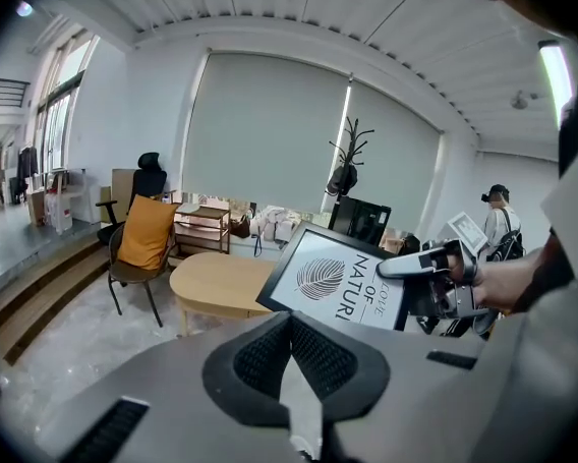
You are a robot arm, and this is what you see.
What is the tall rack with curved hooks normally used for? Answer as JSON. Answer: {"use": "hanging coats, hats and bags"}
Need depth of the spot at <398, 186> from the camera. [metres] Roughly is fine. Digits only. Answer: 1.9
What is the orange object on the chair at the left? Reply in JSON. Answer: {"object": "cushion"}
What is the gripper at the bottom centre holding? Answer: Nothing visible
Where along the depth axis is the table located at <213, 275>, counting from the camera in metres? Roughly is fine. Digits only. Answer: 0.9
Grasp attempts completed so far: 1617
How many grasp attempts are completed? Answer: So far, 1617 grasp attempts have been completed.
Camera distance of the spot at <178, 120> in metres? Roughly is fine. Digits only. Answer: 1.2
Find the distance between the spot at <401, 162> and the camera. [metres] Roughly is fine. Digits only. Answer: 1.7
